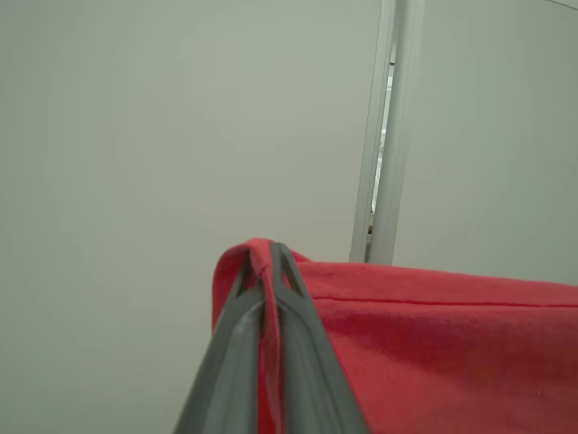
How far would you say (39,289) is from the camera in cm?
36.4

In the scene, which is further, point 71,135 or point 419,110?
point 419,110

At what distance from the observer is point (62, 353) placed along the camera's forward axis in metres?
0.380

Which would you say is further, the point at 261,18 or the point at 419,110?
the point at 419,110

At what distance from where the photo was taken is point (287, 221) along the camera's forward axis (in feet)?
1.289

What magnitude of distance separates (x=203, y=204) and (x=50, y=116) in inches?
8.48

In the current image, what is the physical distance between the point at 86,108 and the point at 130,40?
0.097m

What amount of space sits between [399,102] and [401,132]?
0.041m

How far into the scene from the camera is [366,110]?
1.305 ft

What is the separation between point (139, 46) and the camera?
346mm

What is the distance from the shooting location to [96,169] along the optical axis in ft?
1.174

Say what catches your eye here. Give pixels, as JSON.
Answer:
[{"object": "garment", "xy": [462, 338]}]

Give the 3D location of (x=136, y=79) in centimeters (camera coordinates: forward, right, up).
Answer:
(34.8, -18.2, 16.4)

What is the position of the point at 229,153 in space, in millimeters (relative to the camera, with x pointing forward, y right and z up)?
(366, -73, 78)

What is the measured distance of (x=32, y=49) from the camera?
33.2 centimetres

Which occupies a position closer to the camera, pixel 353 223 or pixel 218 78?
pixel 218 78

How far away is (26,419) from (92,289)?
232 millimetres

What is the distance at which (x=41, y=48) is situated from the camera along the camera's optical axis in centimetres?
33.4
